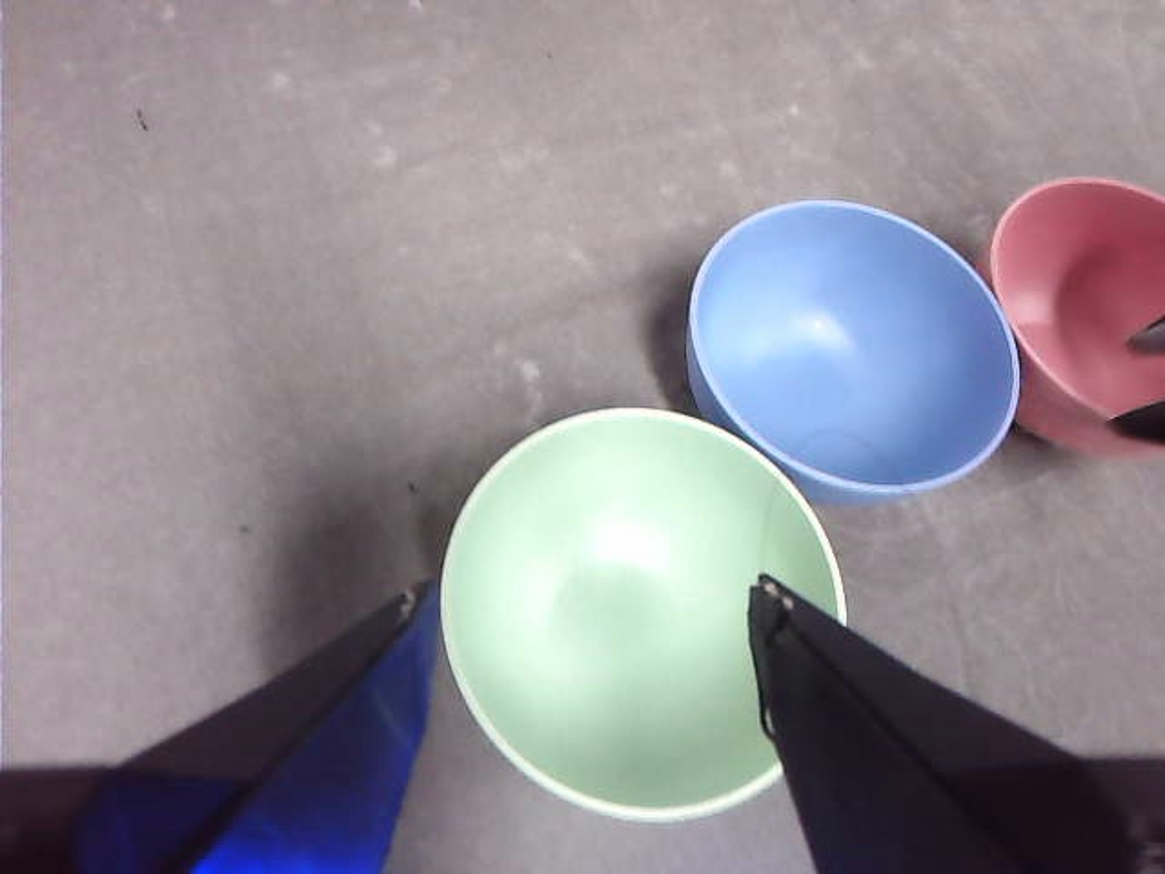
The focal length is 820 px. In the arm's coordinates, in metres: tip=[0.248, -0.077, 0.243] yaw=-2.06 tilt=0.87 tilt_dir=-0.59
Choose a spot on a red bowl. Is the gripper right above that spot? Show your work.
Red bowl: pixel (1074, 268)
Going straight down, the gripper lands at: (544, 760)
Gap right in the image: about 0.286 m
Gap up in the image: about 0.259 m
Image right, in the arm's axes = (cos(yaw), sin(yaw)) = (cos(-2.06), sin(-2.06)) = (-0.470, -0.883)
Image up, in the arm's axes = (-sin(yaw), cos(yaw)) = (0.883, -0.470)
Move = gap right * image right + gap up * image up = 0.286 * (-0.470, -0.883) + 0.259 * (0.883, -0.470) = (0.094, -0.374) m
Goal = tip + move = (0.248, -0.077) + (0.094, -0.374) = (0.342, -0.451) m
Length of the move = sqrt(0.094^2 + (-0.374)^2) = 0.386 m
Lined up (within 0.02 m)? 0.386 >= 0.02, so no
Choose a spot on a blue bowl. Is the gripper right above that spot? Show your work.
Blue bowl: pixel (850, 346)
Going straight down, the gripper lands at: (544, 760)
Gap right in the image: about 0.157 m
Gap up in the image: about 0.209 m
Image right, in the arm's axes = (cos(yaw), sin(yaw)) = (cos(-2.06), sin(-2.06)) = (-0.470, -0.883)
Image up, in the arm's axes = (-sin(yaw), cos(yaw)) = (0.883, -0.470)
Move = gap right * image right + gap up * image up = 0.157 * (-0.470, -0.883) + 0.209 * (0.883, -0.470) = (0.111, -0.237) m
Goal = tip + move = (0.248, -0.077) + (0.111, -0.237) = (0.359, -0.314) m
Length of the move = sqrt(0.111^2 + (-0.237)^2) = 0.262 m
Lined up (within 0.02 m)? 0.262 >= 0.02, so no
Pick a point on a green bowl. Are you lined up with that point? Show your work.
Green bowl: pixel (612, 545)
Going straight down, the gripper lands at: (544, 760)
Gap right in the image: about 0.031 m
Gap up in the image: about 0.098 m
Image right, in the arm's axes = (cos(yaw), sin(yaw)) = (cos(-2.06), sin(-2.06)) = (-0.470, -0.883)
Image up, in the arm's axes = (-sin(yaw), cos(yaw)) = (0.883, -0.470)
Move = gap right * image right + gap up * image up = 0.031 * (-0.470, -0.883) + 0.098 * (0.883, -0.470) = (0.072, -0.073) m
Goal = tip + move = (0.248, -0.077) + (0.072, -0.073) = (0.320, -0.150) m
Length of the move = sqrt(0.072^2 + (-0.073)^2) = 0.103 m
Lined up (within 0.02 m)? 0.103 >= 0.02, so no
